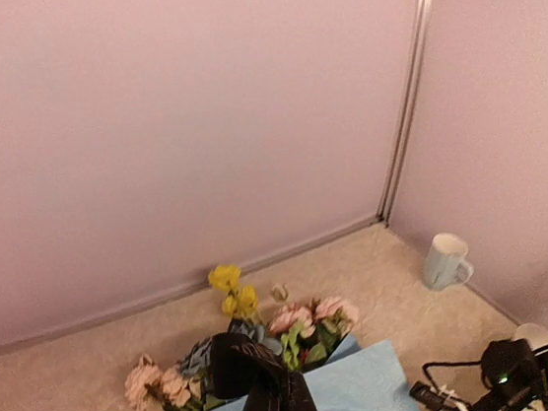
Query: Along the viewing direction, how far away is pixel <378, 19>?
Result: about 661 millimetres
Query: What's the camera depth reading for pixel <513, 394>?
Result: about 332 millimetres
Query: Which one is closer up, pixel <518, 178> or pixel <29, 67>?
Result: pixel <29, 67>
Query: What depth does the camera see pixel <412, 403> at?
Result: about 435 millimetres
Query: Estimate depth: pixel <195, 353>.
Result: about 443 millimetres
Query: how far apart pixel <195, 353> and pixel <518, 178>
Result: about 727 millimetres
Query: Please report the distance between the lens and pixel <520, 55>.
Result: about 555 millimetres
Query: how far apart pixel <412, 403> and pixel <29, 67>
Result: about 728 millimetres
